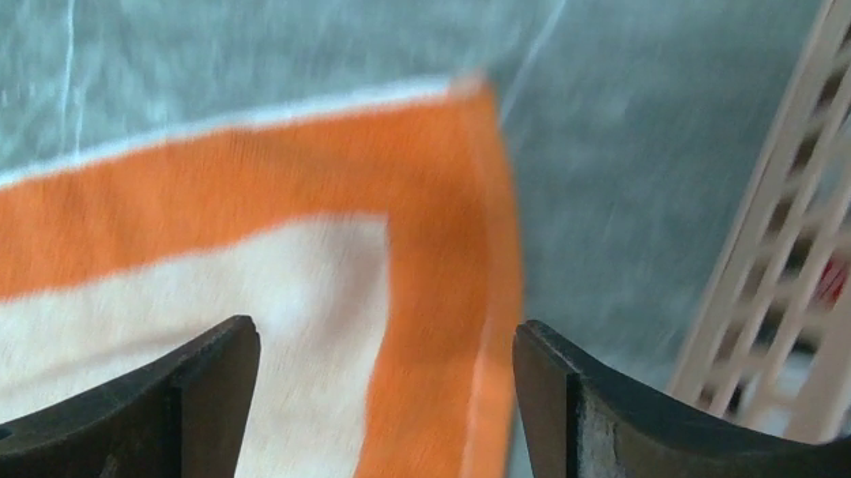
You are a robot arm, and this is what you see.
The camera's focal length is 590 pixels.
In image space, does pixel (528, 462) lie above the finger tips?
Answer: no
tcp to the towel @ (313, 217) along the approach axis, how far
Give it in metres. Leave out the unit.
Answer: 0.074
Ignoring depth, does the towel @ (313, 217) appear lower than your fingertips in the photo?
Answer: no
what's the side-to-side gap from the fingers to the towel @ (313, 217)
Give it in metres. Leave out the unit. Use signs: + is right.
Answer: -0.030
